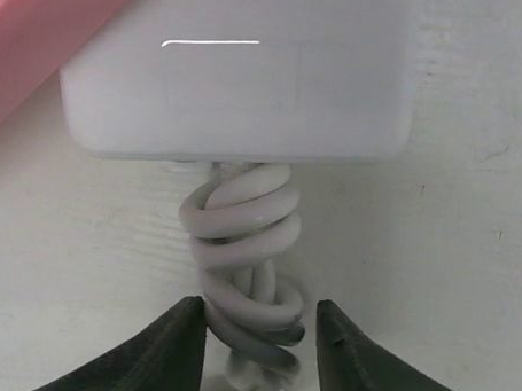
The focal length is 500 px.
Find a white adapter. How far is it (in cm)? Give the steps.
Pixel: (249, 67)
Edges: (63, 66), (413, 66)
Span in the image = 413 - 63 = 350 px
True span ≈ 7.3 cm
Depth = focal length · true span / span in the image = 500 · 7.3 / 350 = 10.4 cm
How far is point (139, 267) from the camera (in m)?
0.16
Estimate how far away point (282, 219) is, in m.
0.13
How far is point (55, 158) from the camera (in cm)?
14.7
